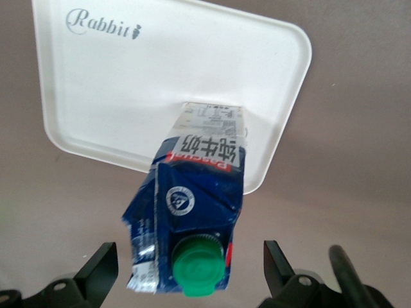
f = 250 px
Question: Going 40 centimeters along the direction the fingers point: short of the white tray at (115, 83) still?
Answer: No.

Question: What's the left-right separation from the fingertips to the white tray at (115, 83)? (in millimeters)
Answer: Left: 98 millimeters.

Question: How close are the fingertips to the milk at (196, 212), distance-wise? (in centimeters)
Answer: Roughly 3.2 centimeters.

